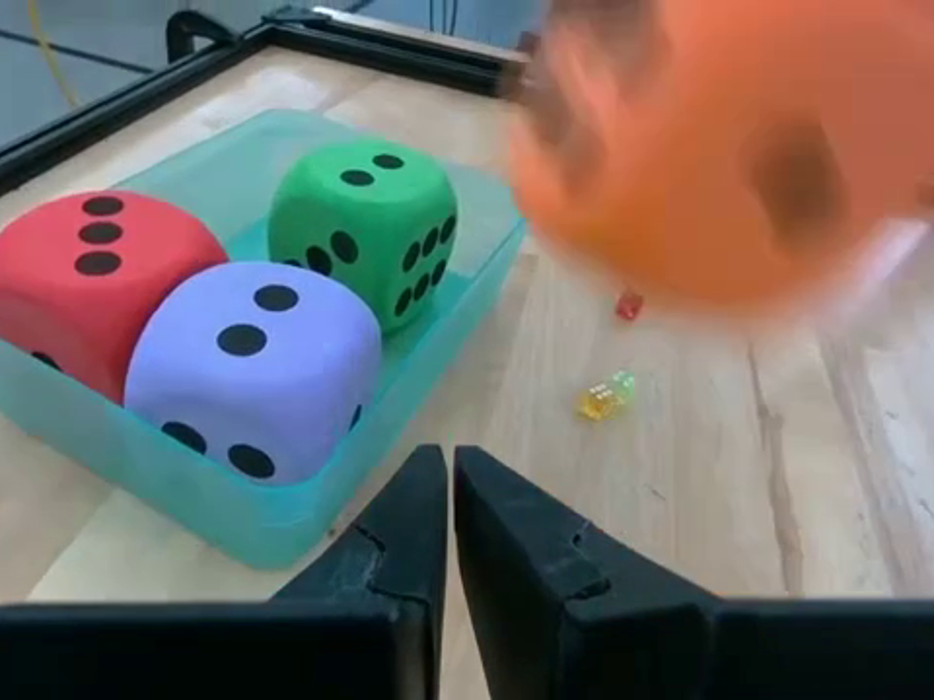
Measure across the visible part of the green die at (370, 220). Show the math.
Actual size ≈ 9.9 cm
Edges: (291, 169), (444, 269)
Apparent size = √((444 - 291)² + (269 - 169)²) = 183 px
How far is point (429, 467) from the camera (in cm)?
9.6
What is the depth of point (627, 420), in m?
0.334
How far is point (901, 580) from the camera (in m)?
0.283
